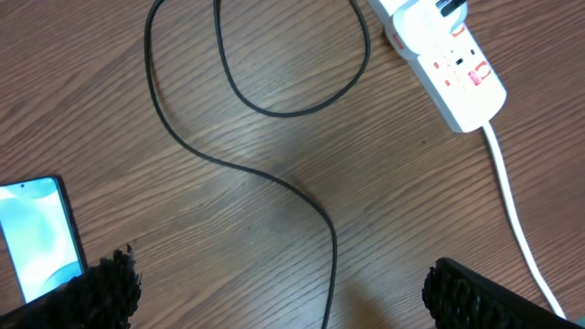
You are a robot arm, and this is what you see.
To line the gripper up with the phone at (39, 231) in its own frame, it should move 28.2 cm to the left and 13.5 cm down.
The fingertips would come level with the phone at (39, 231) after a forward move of 19.4 cm.
